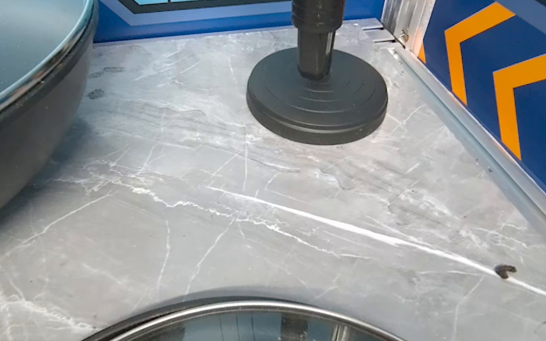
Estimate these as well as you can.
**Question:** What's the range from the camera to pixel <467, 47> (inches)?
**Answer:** Approximately 16.2 in.

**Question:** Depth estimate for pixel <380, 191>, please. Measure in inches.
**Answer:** Approximately 10.3 in.

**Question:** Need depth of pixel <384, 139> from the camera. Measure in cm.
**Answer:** Approximately 30.0 cm.

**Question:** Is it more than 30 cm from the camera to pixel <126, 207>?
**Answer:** No.

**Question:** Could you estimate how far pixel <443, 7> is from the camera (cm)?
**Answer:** Approximately 43.9 cm.

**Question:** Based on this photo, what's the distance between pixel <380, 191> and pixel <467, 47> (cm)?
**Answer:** Approximately 23.4 cm.

